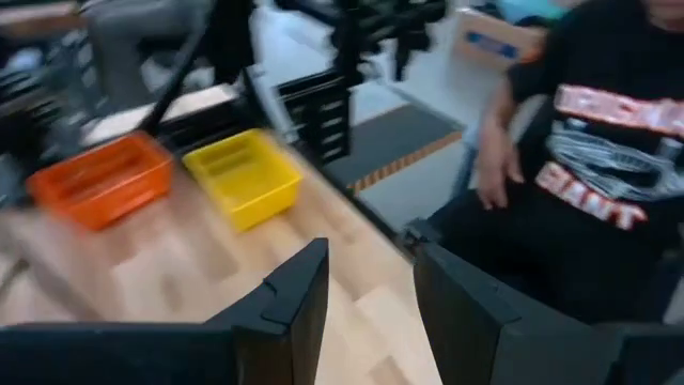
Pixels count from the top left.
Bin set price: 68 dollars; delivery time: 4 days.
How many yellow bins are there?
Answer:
There is one yellow bin.
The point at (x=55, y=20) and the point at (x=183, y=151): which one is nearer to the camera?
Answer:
The point at (x=55, y=20).
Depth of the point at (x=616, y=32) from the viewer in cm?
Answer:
About 60.0 cm.
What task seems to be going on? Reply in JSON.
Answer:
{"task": "unclear; a gripper is held open above a wooden tabletop, possibly for a task with bins"}
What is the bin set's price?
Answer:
The bin set's price is 68 dollars.
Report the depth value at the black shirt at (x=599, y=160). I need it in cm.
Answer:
About 66.0 cm.
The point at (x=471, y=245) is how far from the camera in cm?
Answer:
About 87.2 cm.
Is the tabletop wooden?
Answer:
Yes, the tabletop looks wooden.
